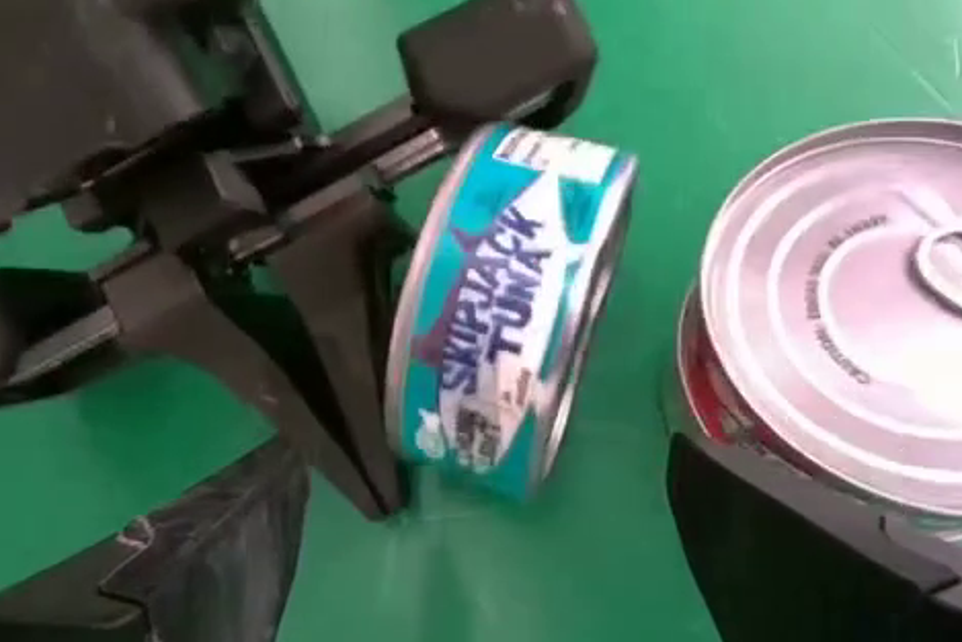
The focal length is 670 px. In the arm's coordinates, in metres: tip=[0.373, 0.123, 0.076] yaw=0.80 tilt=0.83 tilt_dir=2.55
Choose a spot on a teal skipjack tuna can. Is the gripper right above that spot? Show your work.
Teal skipjack tuna can: at (503, 327)
Where the gripper would land: (537, 553)
Error right in the picture ≈ 0.000 m
Error up in the picture ≈ 0.028 m
Picture right, in the arm's axes = (cos(yaw), sin(yaw)) = (cos(0.80), sin(0.80)) = (0.697, 0.717)
Picture up, in the arm's axes = (-sin(yaw), cos(yaw)) = (-0.717, 0.697)
Move = error right × picture right + error up × picture up = 0.000 × (0.697, 0.717) + 0.028 × (-0.717, 0.697) = (-0.020, 0.020) m
Goal = tip + move = (0.373, 0.123) + (-0.020, 0.020) = (0.353, 0.143) m
Length of the move = √((-0.020)² + 0.020²) = 0.028 m
Lined up (within 0.02 m)? 0.028 ≥ 0.02, so no
